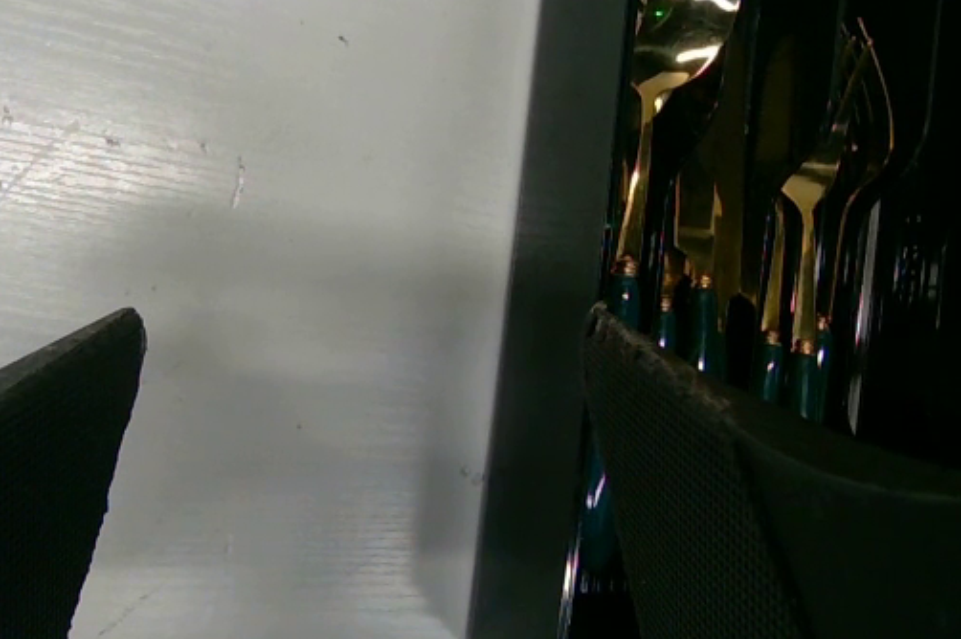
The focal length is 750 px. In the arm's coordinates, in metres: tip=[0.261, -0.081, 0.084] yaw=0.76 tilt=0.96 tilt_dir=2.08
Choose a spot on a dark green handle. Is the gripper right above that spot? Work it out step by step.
Dark green handle: at (768, 354)
Going straight down, the gripper lands at: (284, 303)
Error right in the image ~ 0.165 m
Error up in the image ~ -0.018 m
Image right, in the arm's axes = (cos(yaw), sin(yaw)) = (cos(0.76), sin(0.76)) = (0.725, 0.689)
Image up, in the arm's axes = (-sin(yaw), cos(yaw)) = (-0.689, 0.725)
Move = error right * image right + error up * image up = 0.165 * (0.725, 0.689) + (-0.018) * (-0.689, 0.725) = (0.132, 0.101) m
Target = tip + move = (0.261, -0.081) + (0.132, 0.101) = (0.393, 0.020) m
Distance to move = sqrt(0.132**2 + 0.101**2) = 0.166 m
Lined up (within 0.02 m)? 0.166 >= 0.02, so no
